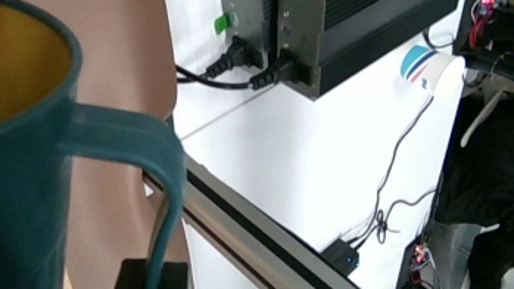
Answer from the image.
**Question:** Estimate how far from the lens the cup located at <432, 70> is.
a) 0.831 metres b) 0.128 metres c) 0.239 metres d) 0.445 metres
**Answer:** a

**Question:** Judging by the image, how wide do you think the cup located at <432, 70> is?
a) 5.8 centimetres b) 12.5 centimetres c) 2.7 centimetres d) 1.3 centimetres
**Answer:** a

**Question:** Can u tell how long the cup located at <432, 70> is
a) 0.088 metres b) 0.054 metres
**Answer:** a

